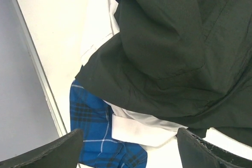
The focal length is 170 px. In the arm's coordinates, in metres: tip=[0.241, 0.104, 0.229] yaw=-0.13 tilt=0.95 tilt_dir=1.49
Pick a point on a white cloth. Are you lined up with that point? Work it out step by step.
White cloth: pixel (136, 129)
Going straight down, the gripper lands at: (139, 128)
Gap right in the picture ≈ -0.004 m
Gap up in the picture ≈ -0.002 m
Picture right, in the arm's axes = (cos(yaw), sin(yaw)) = (cos(-0.13), sin(-0.13)) = (0.992, -0.130)
Picture up, in the arm's axes = (-sin(yaw), cos(yaw)) = (0.130, 0.992)
Move = gap right * picture right + gap up * picture up = -0.004 * (0.992, -0.130) + (-0.002) * (0.130, 0.992) = (-0.004, -0.001) m
New position = tip + move = (0.241, 0.104) + (-0.004, -0.001) = (0.237, 0.103) m
Length of the move = sqrt((-0.004)^2 + (-0.001)^2) = 0.004 m
Lined up (within 0.02 m)? 0.004 < 0.02, so yes
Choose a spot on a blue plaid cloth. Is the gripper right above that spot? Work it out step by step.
Blue plaid cloth: pixel (96, 129)
Going straight down, the gripper lands at: (139, 128)
Gap right in the picture ≈ -0.093 m
Gap up in the picture ≈ -0.003 m
Picture right, in the arm's axes = (cos(yaw), sin(yaw)) = (cos(-0.13), sin(-0.13)) = (0.992, -0.130)
Picture up, in the arm's axes = (-sin(yaw), cos(yaw)) = (0.130, 0.992)
Move = gap right * picture right + gap up * picture up = -0.093 * (0.992, -0.130) + (-0.003) * (0.130, 0.992) = (-0.093, 0.009) m
New position = tip + move = (0.241, 0.104) + (-0.093, 0.009) = (0.148, 0.113) m
Length of the move = sqrt((-0.093)^2 + 0.009^2) = 0.093 m
Lined up (within 0.02 m)? 0.093 >= 0.02, so no
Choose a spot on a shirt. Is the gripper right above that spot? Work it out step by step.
Shirt: pixel (171, 52)
Going straight down, the gripper lands at: (139, 128)
Gap right in the picture ≈ 0.045 m
Gap up in the picture ≈ 0.094 m
Picture right, in the arm's axes = (cos(yaw), sin(yaw)) = (cos(-0.13), sin(-0.13)) = (0.992, -0.130)
Picture up, in the arm's axes = (-sin(yaw), cos(yaw)) = (0.130, 0.992)
Move = gap right * picture right + gap up * picture up = 0.045 * (0.992, -0.130) + 0.094 * (0.130, 0.992) = (0.057, 0.087) m
New position = tip + move = (0.241, 0.104) + (0.057, 0.087) = (0.298, 0.191) m
Length of the move = sqrt(0.057^2 + 0.087^2) = 0.104 m
Lined up (within 0.02 m)? 0.104 >= 0.02, so no
